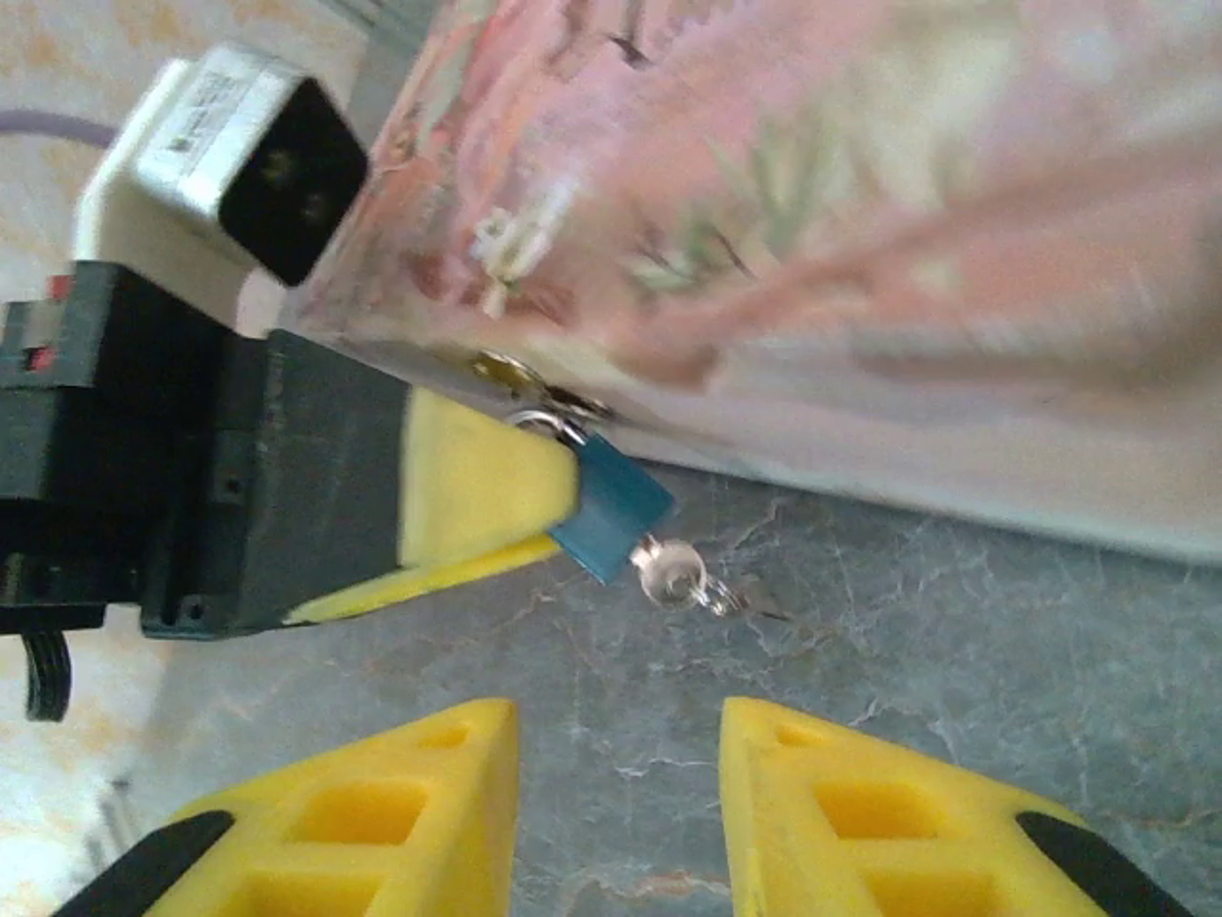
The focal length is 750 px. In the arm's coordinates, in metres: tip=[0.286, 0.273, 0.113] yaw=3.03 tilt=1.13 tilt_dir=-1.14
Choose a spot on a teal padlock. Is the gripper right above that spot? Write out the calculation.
Teal padlock: pixel (615, 512)
Going straight down, the gripper lands at: (973, 756)
Gap right in the image ~ -0.039 m
Gap up in the image ~ 0.049 m
Image right, in the arm's axes = (cos(yaw), sin(yaw)) = (cos(3.03), sin(3.03)) = (-0.994, 0.111)
Image up, in the arm's axes = (-sin(yaw), cos(yaw)) = (-0.111, -0.994)
Move = gap right * image right + gap up * image up = -0.039 * (-0.994, 0.111) + 0.049 * (-0.111, -0.994) = (0.033, -0.053) m
Goal = tip + move = (0.286, 0.273) + (0.033, -0.053) = (0.319, 0.220) m
Distance to move = sqrt(0.033**2 + (-0.053)**2) = 0.062 m
Lined up (within 0.02 m)? 0.062 >= 0.02, so no
